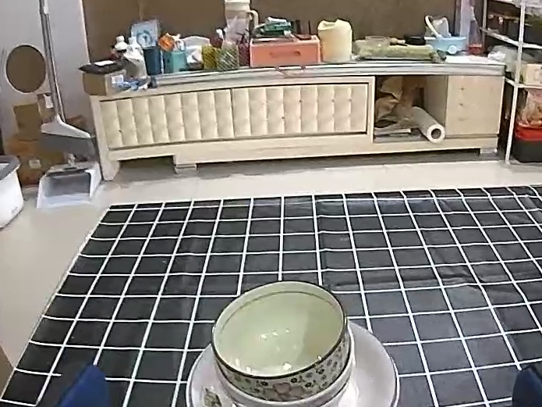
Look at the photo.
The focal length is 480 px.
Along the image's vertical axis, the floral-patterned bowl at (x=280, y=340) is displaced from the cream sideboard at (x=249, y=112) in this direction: down.
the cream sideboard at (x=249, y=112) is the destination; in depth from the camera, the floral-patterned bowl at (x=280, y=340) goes farther
